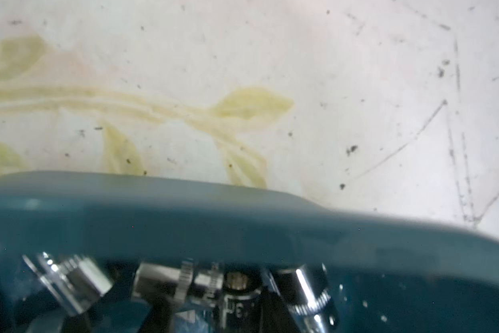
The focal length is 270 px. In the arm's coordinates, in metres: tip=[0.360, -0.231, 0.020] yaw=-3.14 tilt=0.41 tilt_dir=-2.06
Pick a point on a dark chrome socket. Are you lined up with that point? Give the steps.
Dark chrome socket: pixel (235, 330)
Where the gripper would land: (219, 309)
Error right in the image ~ 0.002 m
Error up in the image ~ 0.003 m
Image right, in the arm's axes = (cos(yaw), sin(yaw)) = (cos(-3.14), sin(-3.14)) = (-1.000, -0.002)
Image up, in the arm's axes = (-sin(yaw), cos(yaw)) = (0.002, -1.000)
Move = error right * image right + error up * image up = 0.002 * (-1.000, -0.002) + 0.003 * (0.002, -1.000) = (-0.002, -0.003) m
New position = tip + move = (0.360, -0.231) + (-0.002, -0.003) = (0.358, -0.234) m
Distance to move = sqrt((-0.002)**2 + (-0.003)**2) = 0.004 m
Lined up (within 0.02 m)? 0.004 < 0.02, so yes
